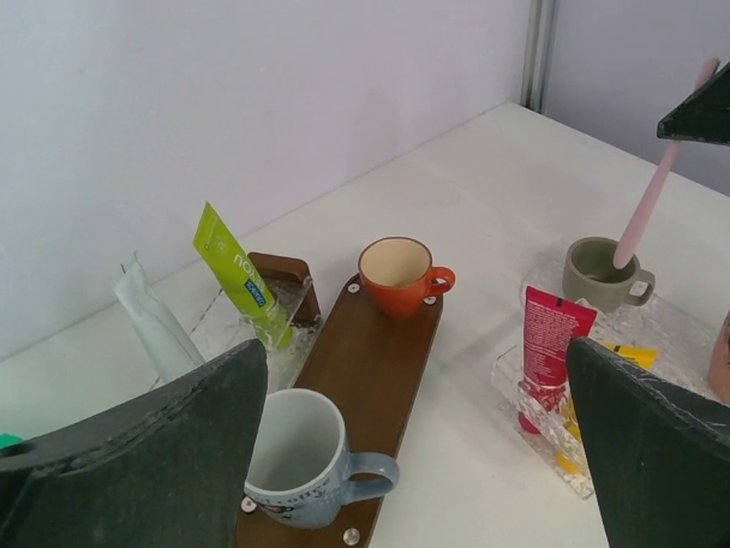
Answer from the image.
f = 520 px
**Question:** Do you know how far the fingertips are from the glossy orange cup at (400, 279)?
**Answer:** Distance is 0.316 m.

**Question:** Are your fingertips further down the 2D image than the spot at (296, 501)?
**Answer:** No.

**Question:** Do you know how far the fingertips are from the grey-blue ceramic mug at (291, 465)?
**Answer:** Distance is 0.218 m.

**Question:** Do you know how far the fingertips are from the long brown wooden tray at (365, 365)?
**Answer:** Distance is 0.307 m.

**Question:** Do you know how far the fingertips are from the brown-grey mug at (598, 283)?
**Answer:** Distance is 0.351 m.

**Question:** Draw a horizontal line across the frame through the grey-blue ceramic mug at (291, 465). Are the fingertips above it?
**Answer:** Yes.

